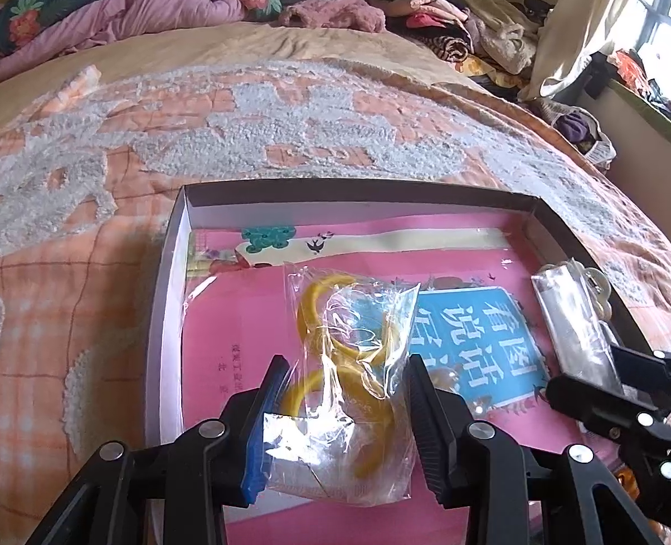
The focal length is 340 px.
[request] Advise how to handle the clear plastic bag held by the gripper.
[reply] Grip it gently to avoid tearing the plastic.
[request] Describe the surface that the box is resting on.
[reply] The box is on a bed covered with a patterned, textured bedspread.
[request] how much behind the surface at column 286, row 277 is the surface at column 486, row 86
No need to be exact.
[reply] 114 cm farther.
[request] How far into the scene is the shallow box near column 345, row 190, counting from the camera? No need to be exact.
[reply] Approximately 23 cm.
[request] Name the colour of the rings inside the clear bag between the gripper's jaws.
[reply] Yellow
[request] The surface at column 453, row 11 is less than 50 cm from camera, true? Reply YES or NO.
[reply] NO.
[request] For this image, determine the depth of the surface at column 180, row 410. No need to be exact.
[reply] Roughly 14 cm.
